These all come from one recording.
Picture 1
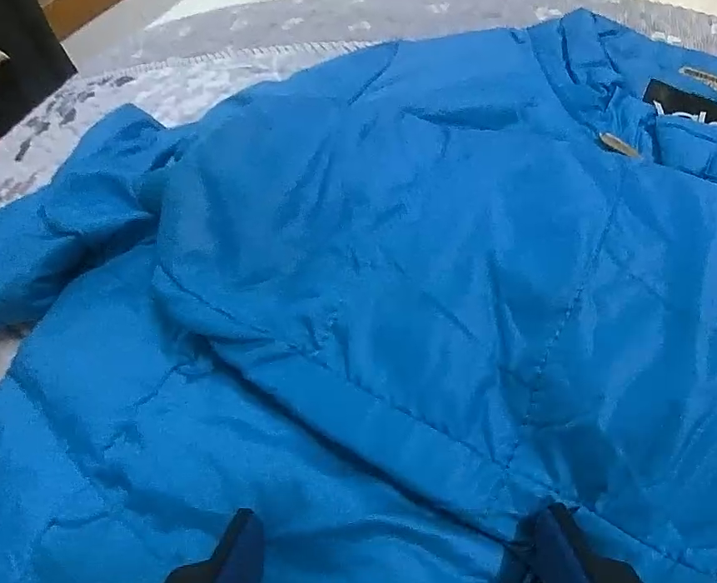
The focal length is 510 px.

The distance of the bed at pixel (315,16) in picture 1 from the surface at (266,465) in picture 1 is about 0.41 metres.
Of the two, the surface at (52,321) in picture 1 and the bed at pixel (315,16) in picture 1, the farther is the bed at pixel (315,16) in picture 1.
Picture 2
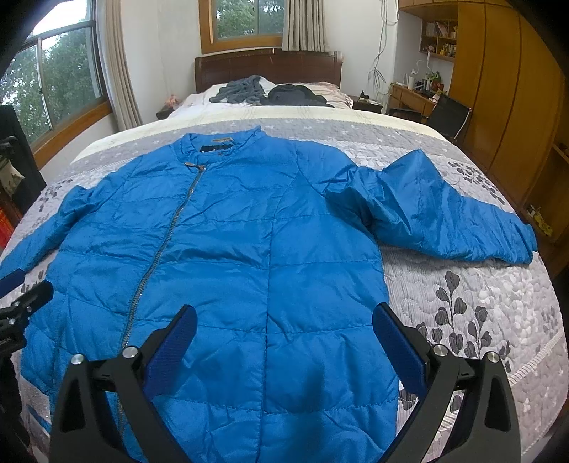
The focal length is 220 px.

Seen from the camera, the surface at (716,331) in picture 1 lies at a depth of 0.11 metres.
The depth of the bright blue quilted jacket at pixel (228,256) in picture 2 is 0.21 metres.
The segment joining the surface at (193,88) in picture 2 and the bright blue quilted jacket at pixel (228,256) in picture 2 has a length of 2.99 metres.
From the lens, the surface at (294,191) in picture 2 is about 0.27 metres away.
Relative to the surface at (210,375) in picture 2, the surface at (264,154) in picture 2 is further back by 0.18 metres.
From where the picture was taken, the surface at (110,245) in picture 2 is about 0.22 metres away.
